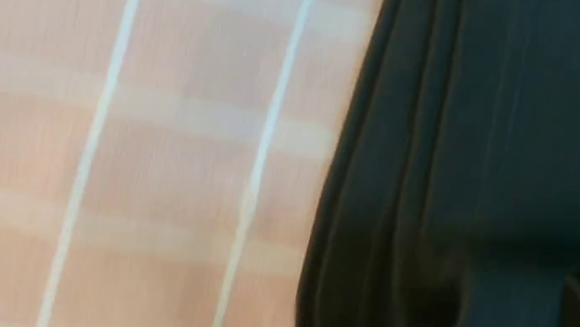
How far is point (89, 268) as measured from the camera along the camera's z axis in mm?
216

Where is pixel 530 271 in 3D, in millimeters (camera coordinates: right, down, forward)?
(75, 34, 235)

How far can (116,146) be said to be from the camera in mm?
211

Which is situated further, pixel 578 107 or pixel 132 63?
pixel 578 107

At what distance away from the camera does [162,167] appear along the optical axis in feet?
0.70

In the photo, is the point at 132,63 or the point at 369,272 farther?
the point at 369,272

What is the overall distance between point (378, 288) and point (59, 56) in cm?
11.3

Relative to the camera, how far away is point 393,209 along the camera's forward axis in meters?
0.23

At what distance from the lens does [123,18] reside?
0.21 m

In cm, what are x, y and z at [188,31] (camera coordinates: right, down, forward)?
(-2.7, -3.6, 20.8)

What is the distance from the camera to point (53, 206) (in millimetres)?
211

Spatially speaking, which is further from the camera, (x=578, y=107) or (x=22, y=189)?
(x=578, y=107)

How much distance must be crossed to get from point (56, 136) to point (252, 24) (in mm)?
61

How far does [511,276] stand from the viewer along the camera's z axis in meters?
0.23

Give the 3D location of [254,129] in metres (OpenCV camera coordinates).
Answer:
(-0.010, -0.010, 0.219)

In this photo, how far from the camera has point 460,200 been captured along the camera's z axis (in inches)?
9.10

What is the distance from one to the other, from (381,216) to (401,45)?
52 mm

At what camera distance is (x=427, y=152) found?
22.9 cm

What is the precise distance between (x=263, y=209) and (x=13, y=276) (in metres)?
0.07

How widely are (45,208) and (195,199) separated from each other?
0.131ft

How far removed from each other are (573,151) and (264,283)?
10.5 cm
